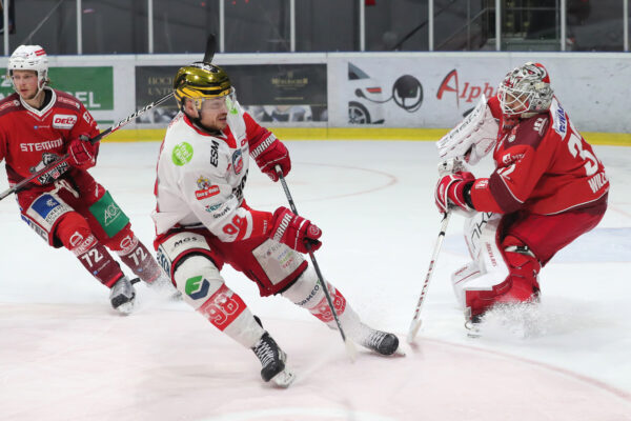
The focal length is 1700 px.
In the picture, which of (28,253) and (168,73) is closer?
(28,253)

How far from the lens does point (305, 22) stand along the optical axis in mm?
21875

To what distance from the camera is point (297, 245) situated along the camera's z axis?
5.07 m

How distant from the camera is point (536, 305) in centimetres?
601

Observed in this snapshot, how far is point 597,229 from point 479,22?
11325 mm

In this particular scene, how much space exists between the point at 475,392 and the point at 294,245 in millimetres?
696

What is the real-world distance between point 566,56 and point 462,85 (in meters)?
1.32

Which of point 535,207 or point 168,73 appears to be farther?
point 168,73

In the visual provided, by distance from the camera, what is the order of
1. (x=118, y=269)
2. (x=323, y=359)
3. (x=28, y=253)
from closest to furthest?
(x=323, y=359), (x=118, y=269), (x=28, y=253)

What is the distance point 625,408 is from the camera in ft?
15.0

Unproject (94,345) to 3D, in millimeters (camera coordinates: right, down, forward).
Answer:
(-773, 472, 5945)

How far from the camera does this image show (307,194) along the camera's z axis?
492 inches

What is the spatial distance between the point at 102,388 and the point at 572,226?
1.86 metres

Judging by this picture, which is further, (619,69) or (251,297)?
(619,69)

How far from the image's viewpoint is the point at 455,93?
64.3 feet

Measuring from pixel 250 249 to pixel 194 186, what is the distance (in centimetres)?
50

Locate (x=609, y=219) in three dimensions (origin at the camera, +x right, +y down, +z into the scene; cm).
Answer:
(177, 5, 1025)

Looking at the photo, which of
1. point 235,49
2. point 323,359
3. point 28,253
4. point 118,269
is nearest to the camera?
point 323,359

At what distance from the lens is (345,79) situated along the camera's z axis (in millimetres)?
20312

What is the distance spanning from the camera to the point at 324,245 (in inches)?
355

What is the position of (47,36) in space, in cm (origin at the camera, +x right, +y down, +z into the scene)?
(-345, -224, 2194)

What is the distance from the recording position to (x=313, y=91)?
20.5 metres

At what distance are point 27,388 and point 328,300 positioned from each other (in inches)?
38.9
